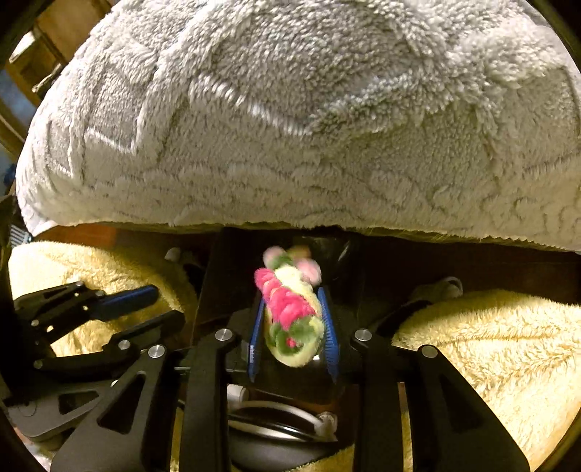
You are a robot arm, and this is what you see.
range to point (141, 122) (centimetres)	7.4
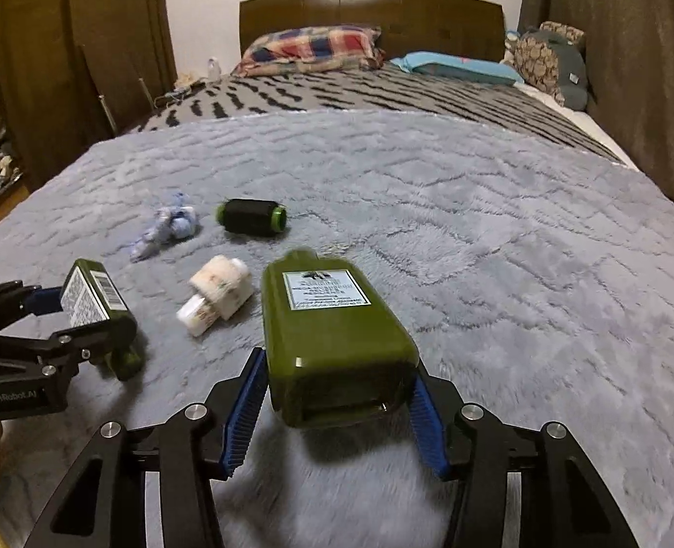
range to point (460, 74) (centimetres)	100.5
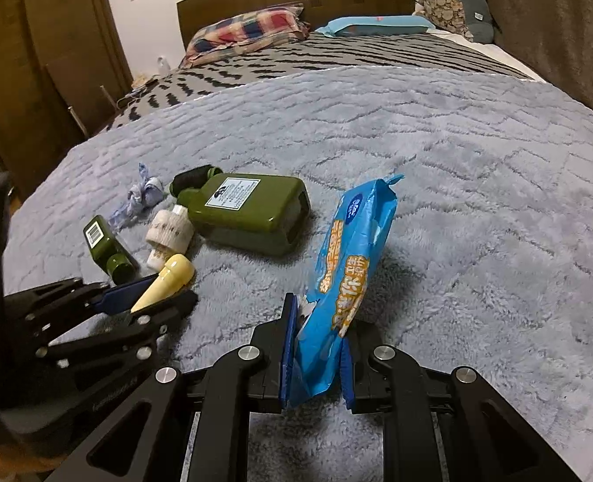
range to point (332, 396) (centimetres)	10.5
